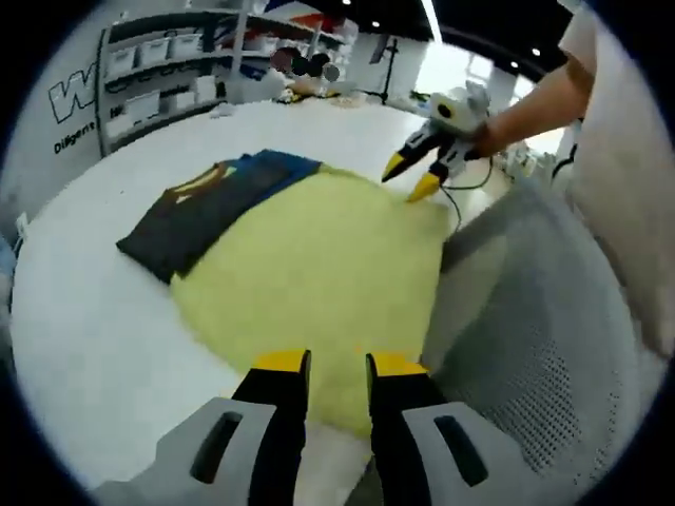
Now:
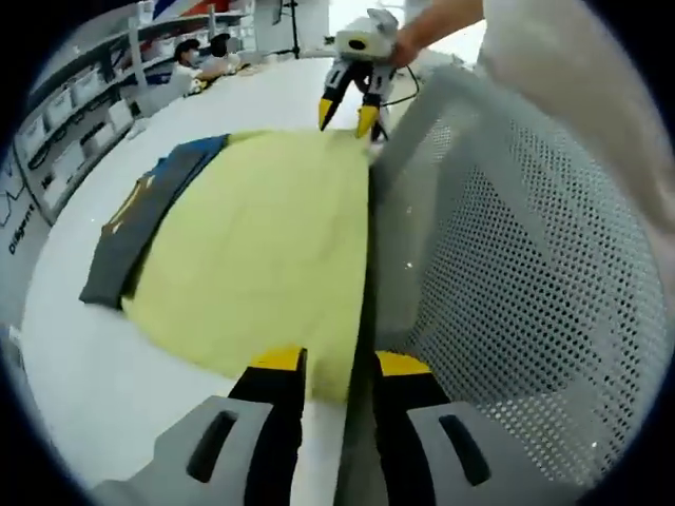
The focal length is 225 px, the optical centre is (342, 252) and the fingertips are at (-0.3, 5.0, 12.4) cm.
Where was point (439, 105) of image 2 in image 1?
[522, 213]
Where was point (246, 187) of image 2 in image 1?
[331, 224]
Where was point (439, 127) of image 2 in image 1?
[516, 231]
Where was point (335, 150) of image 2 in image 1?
[415, 221]
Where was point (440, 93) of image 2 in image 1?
[525, 201]
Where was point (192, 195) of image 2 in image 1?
[275, 208]
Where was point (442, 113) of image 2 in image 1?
[523, 221]
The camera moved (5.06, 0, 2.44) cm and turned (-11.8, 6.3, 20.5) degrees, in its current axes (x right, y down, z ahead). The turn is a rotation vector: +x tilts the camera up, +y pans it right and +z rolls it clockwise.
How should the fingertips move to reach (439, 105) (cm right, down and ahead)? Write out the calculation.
Same point in image 1: (522, 213)
Lens distortion: too large to triangulate
Depth by eye ≈ 18.0 cm
Right of the camera ≈ 10.0 cm
Down from the camera ≈ -15.2 cm
From the fingertips = (right, down, depth) − fingertips = (10.0, -15.2, 18.0) − (-0.3, 5.0, 12.4) = (10.3, -20.2, 5.6) cm
Would the fingertips close on that exact spot? no
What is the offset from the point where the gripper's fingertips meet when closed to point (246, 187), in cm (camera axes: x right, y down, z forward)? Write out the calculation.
Same point in image 1: (331, 224)
Lens distortion: too large to triangulate
Depth by eye ≈ 25.2 cm
Right of the camera ≈ -11.9 cm
Down from the camera ≈ -8.1 cm
From the fingertips = (right, down, depth) − fingertips = (-11.9, -8.1, 25.2) − (-0.3, 5.0, 12.4) = (-11.6, -13.1, 12.8) cm
Would the fingertips close on that exact spot? no
